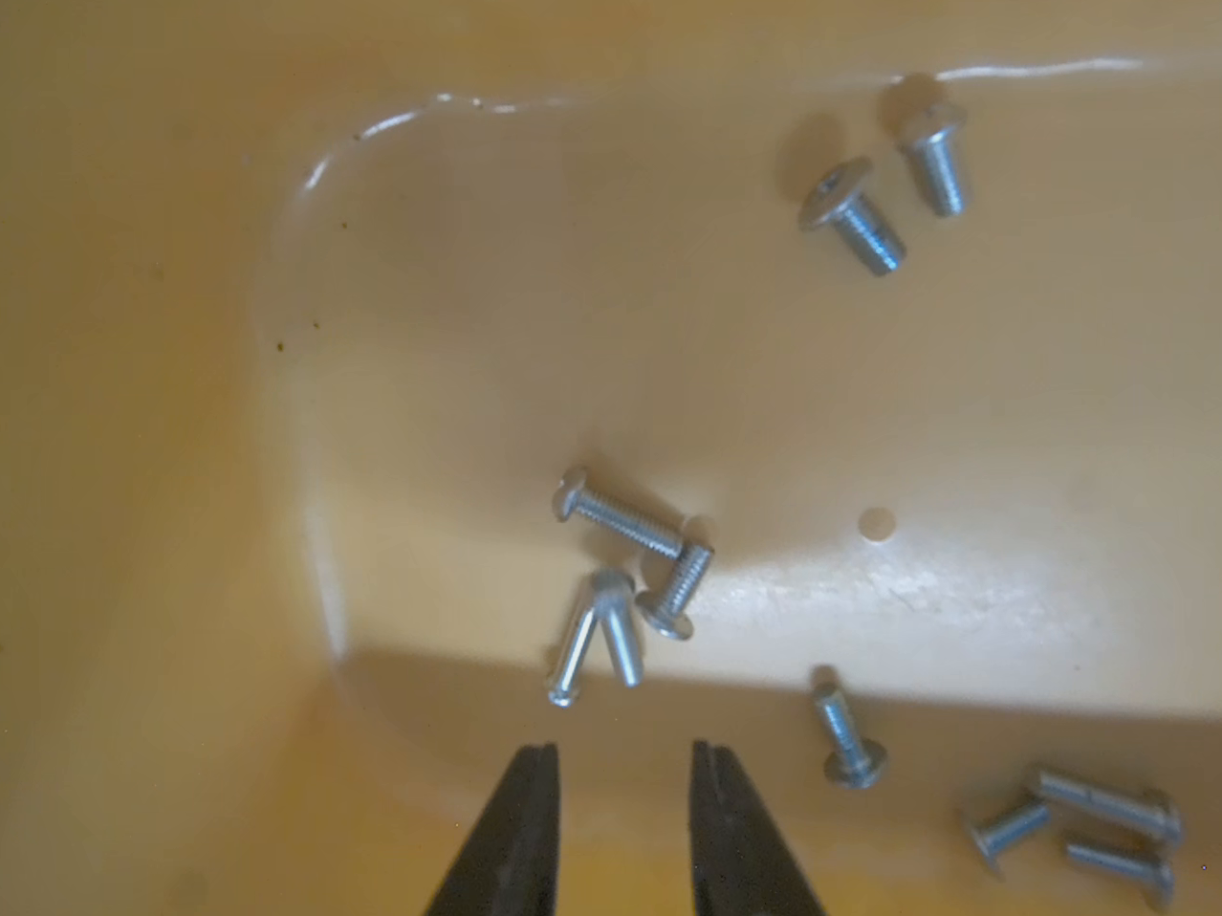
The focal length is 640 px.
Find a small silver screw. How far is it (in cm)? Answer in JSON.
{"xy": [579, 498], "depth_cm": 11.3}
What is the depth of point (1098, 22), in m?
0.08
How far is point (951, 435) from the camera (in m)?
0.10
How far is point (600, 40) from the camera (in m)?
0.09
